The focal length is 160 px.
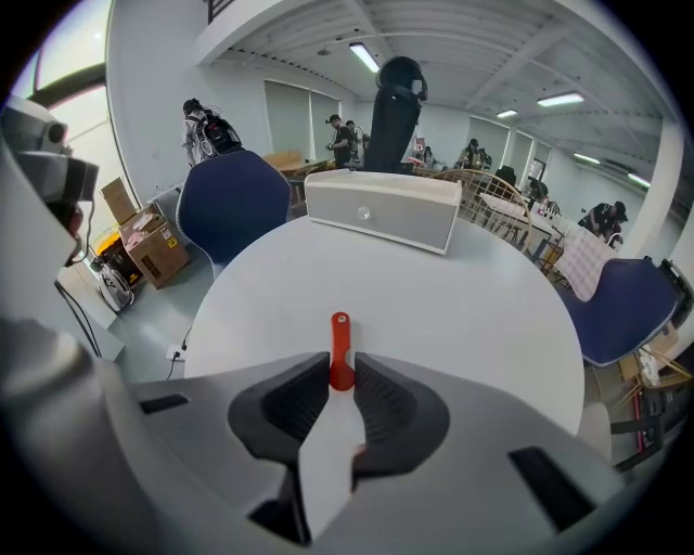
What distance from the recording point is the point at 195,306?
1.013m

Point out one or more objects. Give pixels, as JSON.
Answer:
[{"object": "utility knife", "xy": [339, 345]}]

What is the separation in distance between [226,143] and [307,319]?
66.09 inches

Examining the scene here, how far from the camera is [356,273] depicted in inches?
7.43

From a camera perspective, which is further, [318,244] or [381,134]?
[381,134]

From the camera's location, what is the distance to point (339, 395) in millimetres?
100

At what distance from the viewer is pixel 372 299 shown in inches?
6.30

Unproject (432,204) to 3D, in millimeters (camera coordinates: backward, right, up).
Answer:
(-168, 100, 81)

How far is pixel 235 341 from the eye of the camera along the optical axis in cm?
12.9

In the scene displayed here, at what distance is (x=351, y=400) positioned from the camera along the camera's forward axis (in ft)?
0.314

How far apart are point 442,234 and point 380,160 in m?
0.576

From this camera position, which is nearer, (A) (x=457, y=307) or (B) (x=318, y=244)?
(A) (x=457, y=307)

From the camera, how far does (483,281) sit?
16.6 centimetres

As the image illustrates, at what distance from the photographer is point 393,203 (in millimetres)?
194

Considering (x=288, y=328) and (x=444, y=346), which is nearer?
(x=444, y=346)

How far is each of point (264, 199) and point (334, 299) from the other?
654 millimetres

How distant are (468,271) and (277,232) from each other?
309 millimetres

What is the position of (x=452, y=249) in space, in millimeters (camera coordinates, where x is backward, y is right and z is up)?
(-213, 157, 35)
